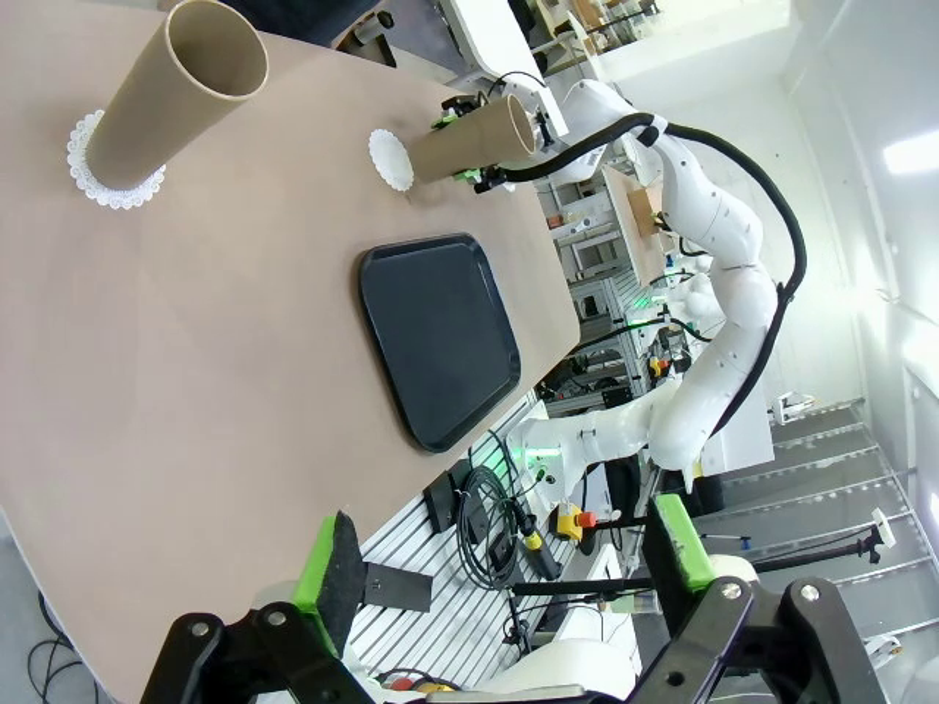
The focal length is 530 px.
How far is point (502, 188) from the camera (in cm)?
104.2
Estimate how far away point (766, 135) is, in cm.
398.3
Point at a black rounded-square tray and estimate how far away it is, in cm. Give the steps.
Location: (440, 339)
Opposite edges: (409, 243), (473, 425)
Span in the image = √((473 − 409)² + (425 − 243)²) = 193 px
Actual span ≈ 26.7 cm
Depth = focal length × actual span ÷ span in the image = 530 × 26.7 ÷ 193 = 73.3 cm
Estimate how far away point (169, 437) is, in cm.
36.7
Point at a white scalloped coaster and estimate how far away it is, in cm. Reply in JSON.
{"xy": [81, 156], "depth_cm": 32.8}
